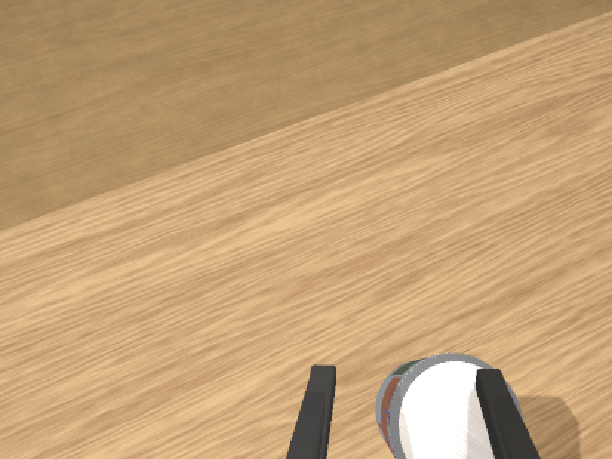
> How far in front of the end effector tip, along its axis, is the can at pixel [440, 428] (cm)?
around 5.5cm
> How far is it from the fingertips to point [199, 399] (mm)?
around 247mm
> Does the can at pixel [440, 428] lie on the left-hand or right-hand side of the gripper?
right
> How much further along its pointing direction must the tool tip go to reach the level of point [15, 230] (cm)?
around 21.6cm
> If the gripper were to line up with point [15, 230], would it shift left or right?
left
